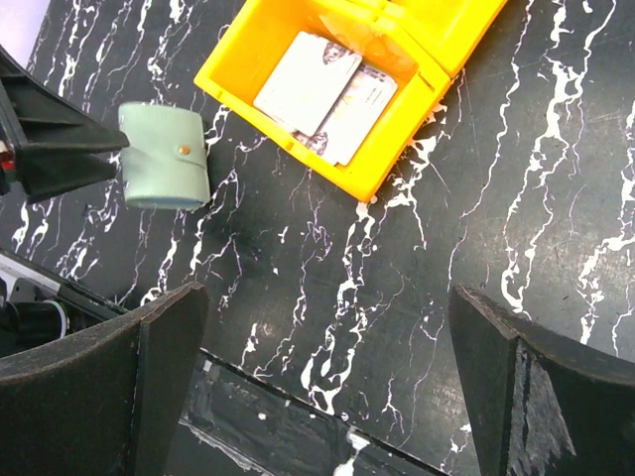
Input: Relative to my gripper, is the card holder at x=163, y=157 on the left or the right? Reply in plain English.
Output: Left.
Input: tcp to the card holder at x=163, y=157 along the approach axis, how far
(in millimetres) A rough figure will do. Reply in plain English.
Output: 230 mm ahead.
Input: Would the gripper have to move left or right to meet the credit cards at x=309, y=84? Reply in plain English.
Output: The credit cards at x=309, y=84? left.
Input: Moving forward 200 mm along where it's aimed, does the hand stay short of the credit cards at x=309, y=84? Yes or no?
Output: Yes
